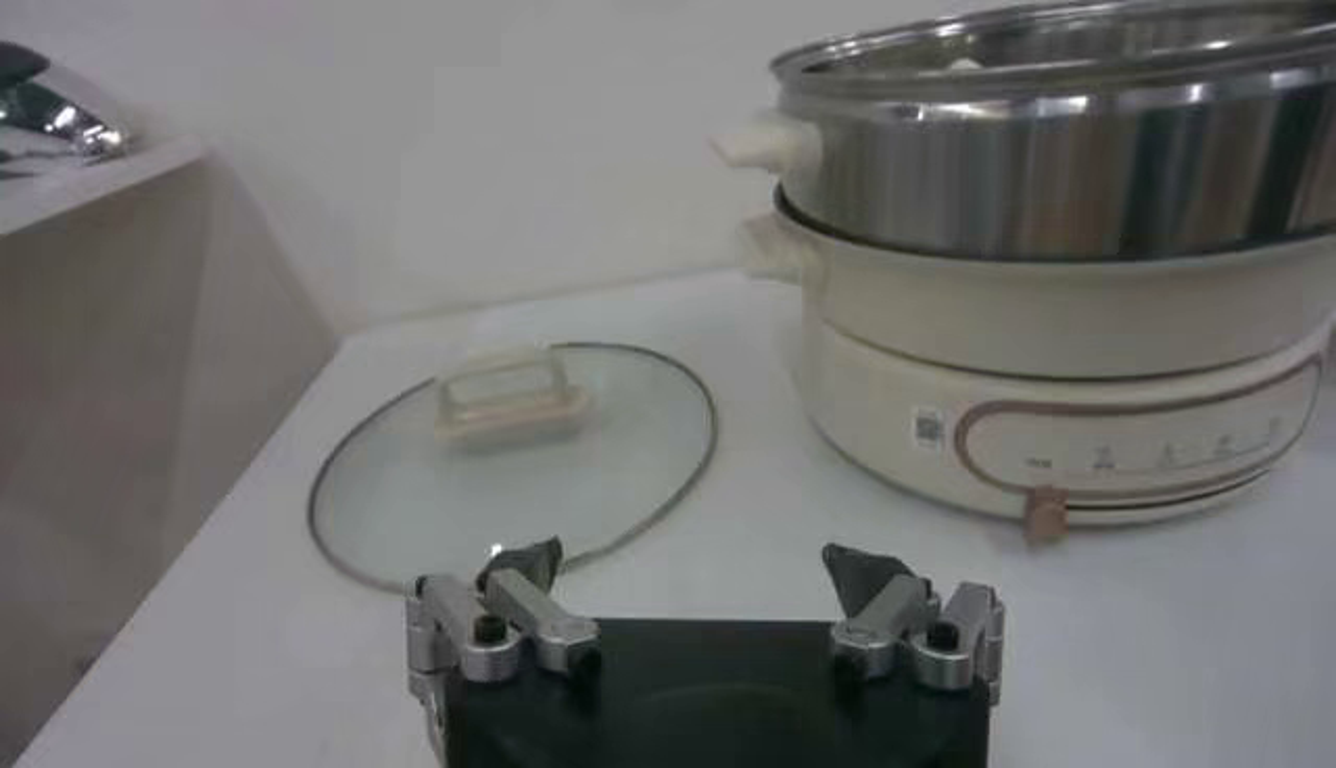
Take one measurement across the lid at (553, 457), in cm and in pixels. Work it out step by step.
Actual span ≈ 27.5 cm
Opposite edges: (310, 502), (714, 429)
Apparent span = √((714 - 310)² + (502 - 429)²) = 411 px
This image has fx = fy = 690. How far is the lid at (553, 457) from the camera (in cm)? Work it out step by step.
Distance from the camera = focal length × actual span / apparent span = 690 × 27.5 / 411 = 46.2 cm
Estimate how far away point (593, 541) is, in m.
0.39
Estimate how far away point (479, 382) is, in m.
0.48
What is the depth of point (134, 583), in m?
0.89
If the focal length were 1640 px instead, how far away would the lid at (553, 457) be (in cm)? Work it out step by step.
Distance from the camera = focal length × actual span / apparent span = 1640 × 27.5 / 411 = 109.7 cm
